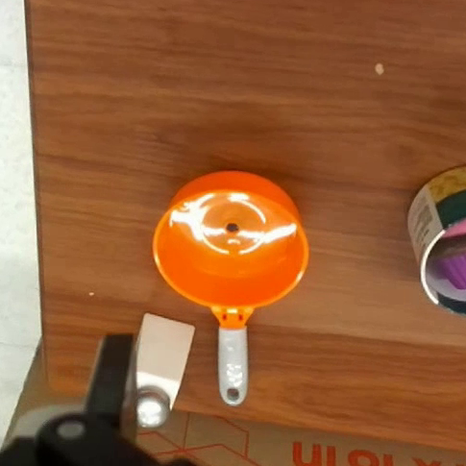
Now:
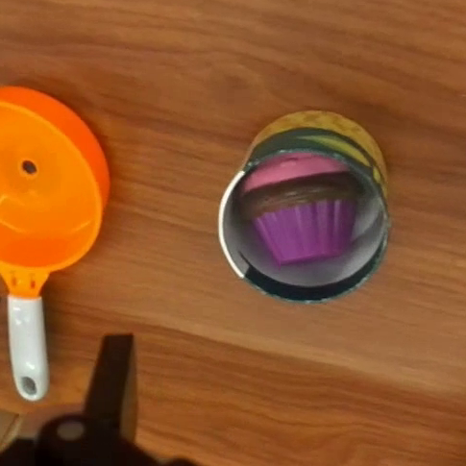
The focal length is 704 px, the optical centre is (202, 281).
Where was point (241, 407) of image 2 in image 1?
[397, 387]
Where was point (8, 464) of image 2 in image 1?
on the gripper
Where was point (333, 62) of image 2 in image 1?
out of view
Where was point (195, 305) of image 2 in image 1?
[363, 314]
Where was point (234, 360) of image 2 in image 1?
[393, 352]
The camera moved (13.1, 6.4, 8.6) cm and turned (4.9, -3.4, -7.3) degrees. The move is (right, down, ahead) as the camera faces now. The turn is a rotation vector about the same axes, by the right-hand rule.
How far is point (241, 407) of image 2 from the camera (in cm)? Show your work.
Same point in image 1: (397, 387)
Lens distortion: small
Corrected for the turn = (397, 387) rotated by (-4.9, 3.4, 7.3) degrees = (427, 480)
Shift in x = 427 - 241 = 186 px
Pixels from centre = 427 - 202 = 225 px
Depth = (focal length * move right - pixels from centre * move ahead) / shift = (704 * 13.1 - 225 * 8.6) / 186 = (9222.4 - 1935) / 186 = 7287.4 / 186 = 39.2 cm
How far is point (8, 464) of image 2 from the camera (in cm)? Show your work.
Same point in image 1: it moves with the camera, so can't triangulate
Depth by eye ≈ 11.4 cm
